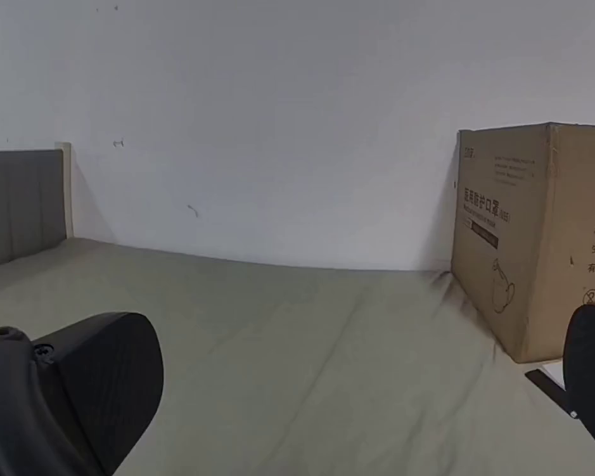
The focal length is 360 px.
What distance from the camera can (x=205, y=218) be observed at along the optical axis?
128.7cm

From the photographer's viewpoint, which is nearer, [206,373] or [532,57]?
[206,373]

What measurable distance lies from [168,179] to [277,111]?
0.475 meters

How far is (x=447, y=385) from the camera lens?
0.607m

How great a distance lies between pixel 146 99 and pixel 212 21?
379 mm

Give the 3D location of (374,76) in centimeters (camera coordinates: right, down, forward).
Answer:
(25.0, -52.9, 108.3)

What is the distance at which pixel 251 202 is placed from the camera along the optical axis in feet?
4.097

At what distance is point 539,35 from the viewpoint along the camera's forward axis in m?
0.944

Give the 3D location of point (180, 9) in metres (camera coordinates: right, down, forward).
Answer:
(-0.470, -0.799, 1.107)

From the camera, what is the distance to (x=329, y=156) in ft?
3.848

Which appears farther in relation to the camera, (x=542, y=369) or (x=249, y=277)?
(x=249, y=277)

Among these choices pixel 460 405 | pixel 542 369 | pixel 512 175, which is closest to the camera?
pixel 460 405

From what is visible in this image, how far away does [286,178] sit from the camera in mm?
1211

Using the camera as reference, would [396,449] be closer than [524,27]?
Yes

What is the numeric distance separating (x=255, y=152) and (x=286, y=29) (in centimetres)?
43.8

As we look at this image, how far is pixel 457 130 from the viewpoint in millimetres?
1091

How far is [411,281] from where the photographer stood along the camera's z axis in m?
1.127

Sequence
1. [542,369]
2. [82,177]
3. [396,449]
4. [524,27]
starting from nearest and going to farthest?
[396,449], [542,369], [524,27], [82,177]

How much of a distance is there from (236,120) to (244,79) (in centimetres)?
14.5

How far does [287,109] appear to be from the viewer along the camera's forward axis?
1.151 m

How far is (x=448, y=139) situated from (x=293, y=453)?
1.036 meters

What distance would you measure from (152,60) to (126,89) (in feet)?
0.503

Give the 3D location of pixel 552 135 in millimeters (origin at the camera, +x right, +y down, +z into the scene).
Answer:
(455, -162, 514)
